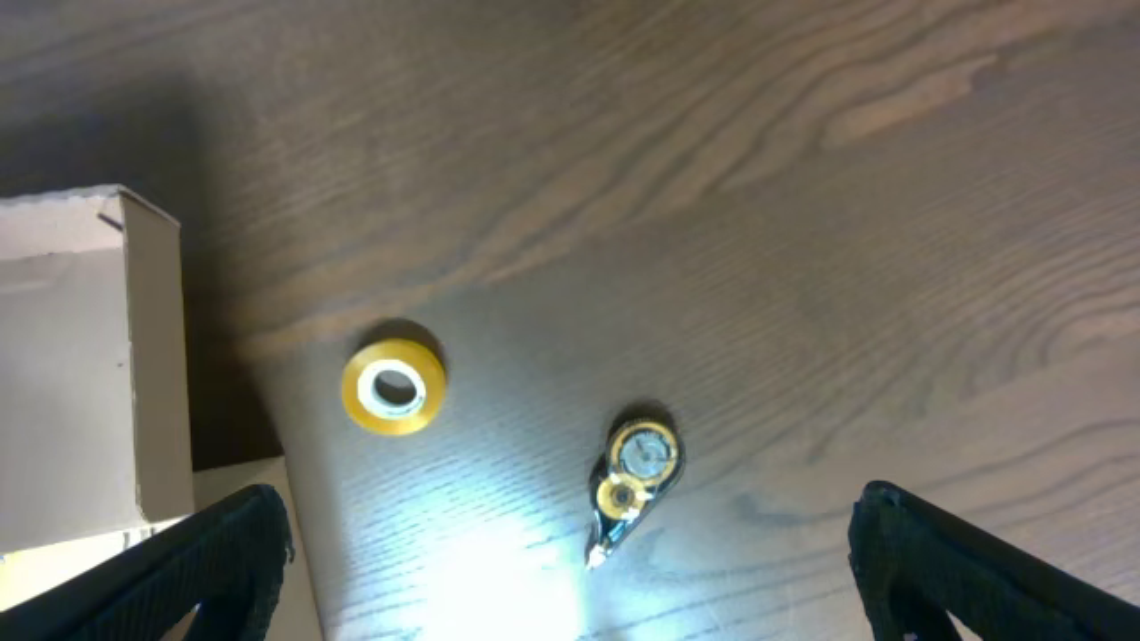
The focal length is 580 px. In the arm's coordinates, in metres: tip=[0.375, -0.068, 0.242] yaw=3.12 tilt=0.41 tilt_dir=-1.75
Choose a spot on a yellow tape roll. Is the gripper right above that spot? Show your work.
Yellow tape roll: at (394, 419)
Going straight down, the gripper lands at: (538, 364)
Error right in the picture ≈ -0.081 m
Error up in the picture ≈ -0.029 m
Picture right, in the arm's axes = (cos(yaw), sin(yaw)) = (cos(3.12), sin(3.12)) = (-1.000, 0.022)
Picture up, in the arm's axes = (-sin(yaw), cos(yaw)) = (-0.022, -1.000)
Move = error right × picture right + error up × picture up = -0.081 × (-1.000, 0.022) + (-0.029) × (-0.022, -1.000) = (0.082, 0.027) m
Goal = tip + move = (0.375, -0.068) + (0.082, 0.027) = (0.457, -0.041) m
Length of the move = √(0.082² + 0.027²) = 0.086 m
Lined up (within 0.02 m)? 0.086 ≥ 0.02, so no
